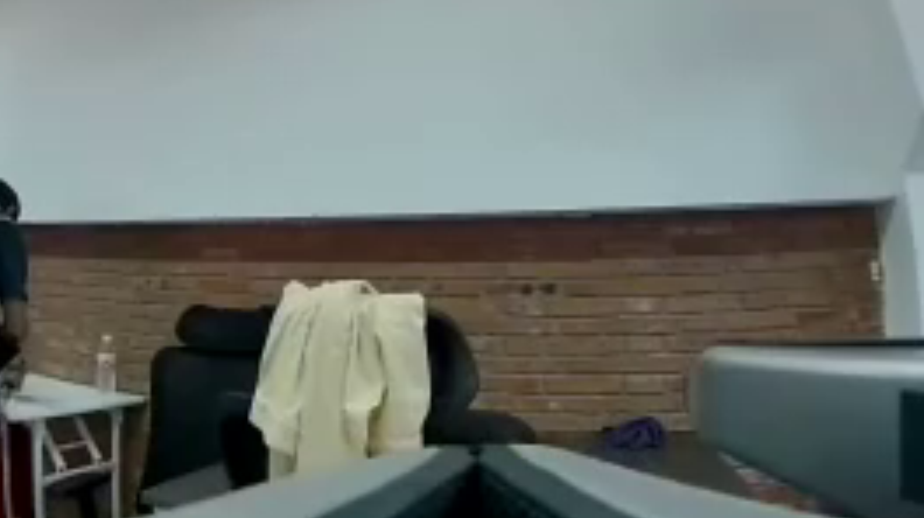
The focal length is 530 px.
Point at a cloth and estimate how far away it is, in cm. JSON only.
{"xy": [344, 390], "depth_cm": 61.4}
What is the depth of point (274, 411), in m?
0.618
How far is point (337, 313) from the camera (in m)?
0.644
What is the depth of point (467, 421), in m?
0.694
